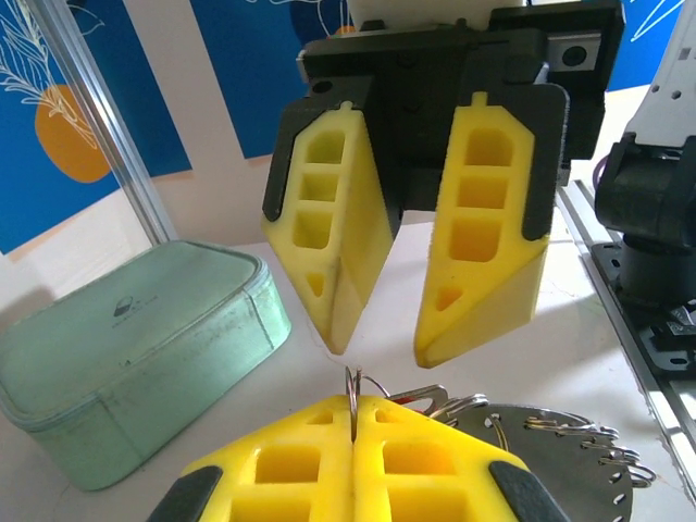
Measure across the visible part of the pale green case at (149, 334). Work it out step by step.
Physical size ≈ 24.5 cm
Edge pixels: (30, 434), (244, 255)
Size in the image = √((244 − 30)² + (434 − 255)²) = 279 px
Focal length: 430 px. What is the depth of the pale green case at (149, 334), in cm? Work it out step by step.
Distance from the camera = focal length × physical size ÷ size in the image = 430 × 24.5 ÷ 279 = 37.8 cm
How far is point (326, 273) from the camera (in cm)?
10.6
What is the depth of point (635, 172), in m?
0.327
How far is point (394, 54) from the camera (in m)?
0.122
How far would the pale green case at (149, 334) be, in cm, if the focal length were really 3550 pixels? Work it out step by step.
Distance from the camera = focal length × physical size ÷ size in the image = 3550 × 24.5 ÷ 279 = 311.7 cm
